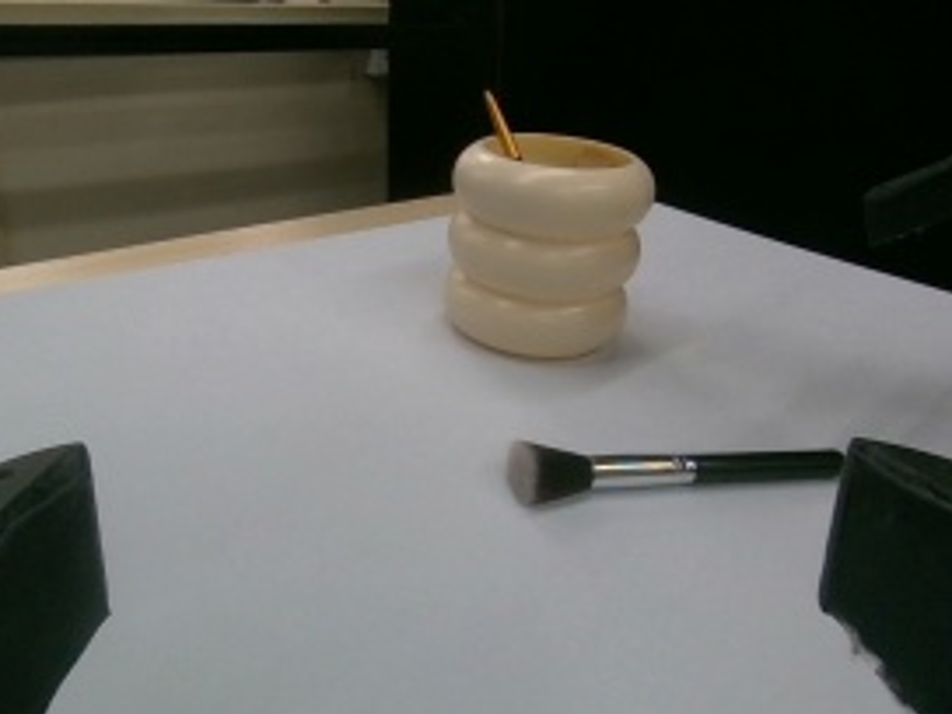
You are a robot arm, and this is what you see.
The true width of the holder is 9.8 centimeters.
The straight-line distance between the holder at column 551, row 246 and the brush at column 666, row 470 is 12.6 centimeters.
In camera coordinates, the brush has a depth of 30.3 centimeters.
The holder sits 36.7 centimeters from the camera.
